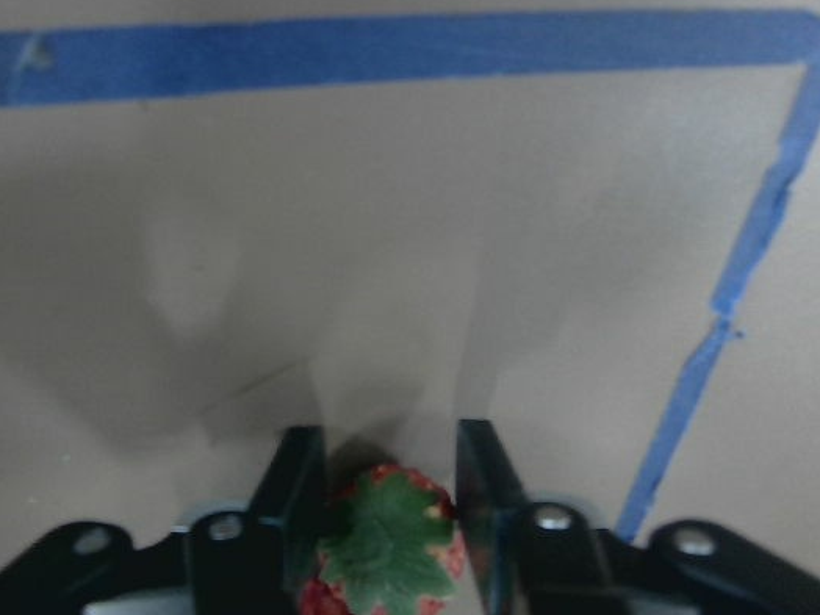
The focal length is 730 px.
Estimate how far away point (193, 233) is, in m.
0.115
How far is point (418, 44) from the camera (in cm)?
10.9
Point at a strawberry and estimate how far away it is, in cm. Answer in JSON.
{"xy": [392, 551], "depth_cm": 14.1}
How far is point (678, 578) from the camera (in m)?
0.100
